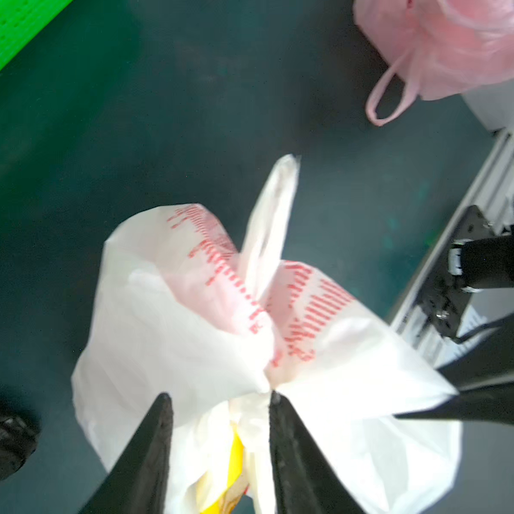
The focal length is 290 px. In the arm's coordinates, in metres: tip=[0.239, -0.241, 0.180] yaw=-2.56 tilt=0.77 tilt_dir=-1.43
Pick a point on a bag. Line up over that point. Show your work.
Bag: at (454, 45)
Where the gripper would land: (150, 354)
Gap right in the image: about 0.272 m
Gap up in the image: about 0.279 m
Image right, in the arm's axes = (cos(yaw), sin(yaw)) = (cos(-2.56), sin(-2.56)) = (-0.836, -0.549)
Image up, in the arm's axes = (-sin(yaw), cos(yaw)) = (0.549, -0.836)
Move = gap right * image right + gap up * image up = 0.272 * (-0.836, -0.549) + 0.279 * (0.549, -0.836) = (-0.074, -0.383) m
Goal = tip + move = (0.239, -0.241) + (-0.074, -0.383) = (0.165, -0.624) m
Distance to move = sqrt((-0.074)^2 + (-0.383)^2) = 0.390 m
Lined up before moving (within 0.02 m)? 0.390 >= 0.02, so no
